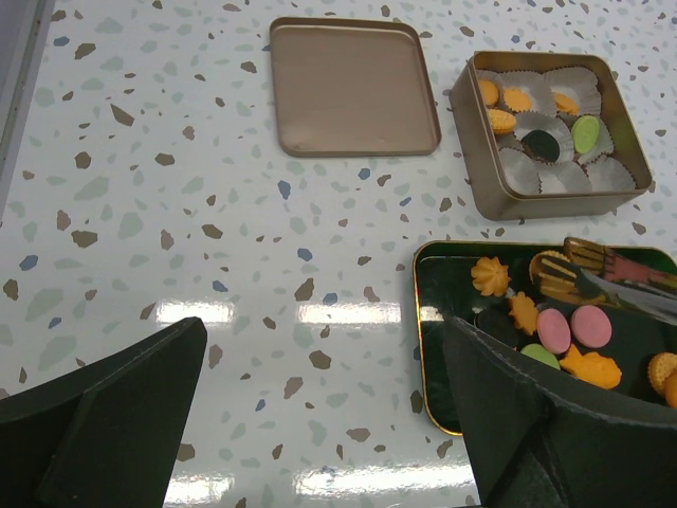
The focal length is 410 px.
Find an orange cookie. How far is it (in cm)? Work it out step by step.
Position in the image: (659, 376)
Endpoints: (662, 352), (662, 395)
Size in the image = 395 - 352 = 43 px
Real size ≈ 4.3 cm
Distance = focal length * real size / size in the image = 410 * 4.3 / 43 = 41.0 cm
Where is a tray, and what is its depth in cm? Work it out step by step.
Position in the image: (353, 94)
Endpoints: (274, 88), (429, 84)
Size in the image = sqrt((429 - 274)^2 + (88 - 84)^2) = 155 px
Real size ≈ 18.8 cm
Distance = focal length * real size / size in the image = 410 * 18.8 / 155 = 49.7 cm
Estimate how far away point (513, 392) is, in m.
0.09
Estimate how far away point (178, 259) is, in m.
0.38
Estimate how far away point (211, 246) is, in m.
0.39
